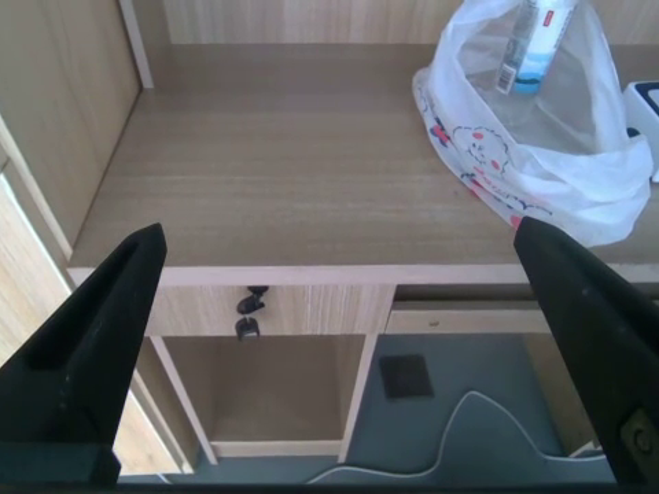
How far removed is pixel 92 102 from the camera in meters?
0.47

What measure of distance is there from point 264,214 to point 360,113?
0.23 m

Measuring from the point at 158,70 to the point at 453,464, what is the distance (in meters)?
0.99

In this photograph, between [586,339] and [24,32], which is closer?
[586,339]

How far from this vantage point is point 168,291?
460mm

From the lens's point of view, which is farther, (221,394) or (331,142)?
(221,394)

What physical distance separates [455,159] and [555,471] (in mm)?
879

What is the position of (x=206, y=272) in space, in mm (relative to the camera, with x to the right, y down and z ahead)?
(-116, 25, 420)

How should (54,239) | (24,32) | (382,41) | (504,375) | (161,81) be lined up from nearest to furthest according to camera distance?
1. (24,32)
2. (54,239)
3. (161,81)
4. (382,41)
5. (504,375)

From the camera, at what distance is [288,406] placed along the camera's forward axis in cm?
92.7

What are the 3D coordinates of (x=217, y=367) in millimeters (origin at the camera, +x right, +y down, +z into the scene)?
(-238, 258, 944)

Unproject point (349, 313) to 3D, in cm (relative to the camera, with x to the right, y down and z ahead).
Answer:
(2.2, 7.7, 51.7)

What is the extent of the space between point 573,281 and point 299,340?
3.115 ft

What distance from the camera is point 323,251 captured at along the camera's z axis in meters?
0.44

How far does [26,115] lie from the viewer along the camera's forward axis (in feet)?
1.14

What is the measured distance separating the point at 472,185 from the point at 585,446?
0.82 metres

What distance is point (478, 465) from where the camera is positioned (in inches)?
40.65

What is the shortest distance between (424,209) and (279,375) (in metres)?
0.61

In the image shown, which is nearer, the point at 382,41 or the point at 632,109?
the point at 632,109

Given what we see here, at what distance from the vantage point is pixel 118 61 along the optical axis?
540mm

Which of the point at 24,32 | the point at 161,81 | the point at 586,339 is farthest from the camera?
the point at 161,81

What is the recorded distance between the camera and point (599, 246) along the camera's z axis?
1.540 ft

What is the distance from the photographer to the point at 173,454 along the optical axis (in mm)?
810
